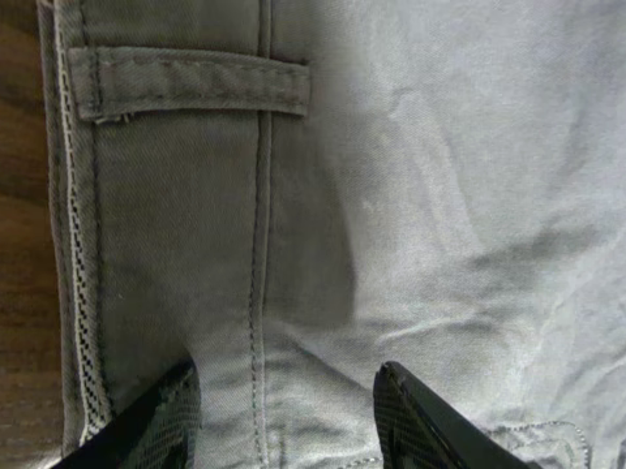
How far off is the spot at pixel 291,201 from whoever took this picture?
A: 10.7 centimeters B: 18.0 centimeters C: 30.4 centimeters D: 51.4 centimeters
=> A: 10.7 centimeters
How far off is the spot at pixel 67,384 from whoever took this picture?
A: 2.8 centimeters B: 4.8 centimeters C: 8.4 centimeters
=> C: 8.4 centimeters
How far off is the spot at pixel 505,278 from whoever took this picture?
A: 26.7 centimeters B: 15.9 centimeters C: 9.5 centimeters
=> B: 15.9 centimeters
How far off is the spot at pixel 421,304 from whoever took this picture?
A: 6.5 centimeters B: 14.0 centimeters
=> B: 14.0 centimeters
How far off is the spot at pixel 136,356 from whoever took this picture?
A: 2.0 centimeters B: 4.2 centimeters C: 9.1 centimeters
=> C: 9.1 centimeters
How far off is the spot at pixel 52,444 from whoever took this picture?
A: 8.5 centimeters B: 2.4 centimeters C: 16.0 centimeters D: 4.5 centimeters
=> A: 8.5 centimeters
Depth estimate for the spot at pixel 467,374, please.
A: 3.8 centimeters B: 7.9 centimeters C: 34.2 centimeters D: 16.4 centimeters
=> D: 16.4 centimeters
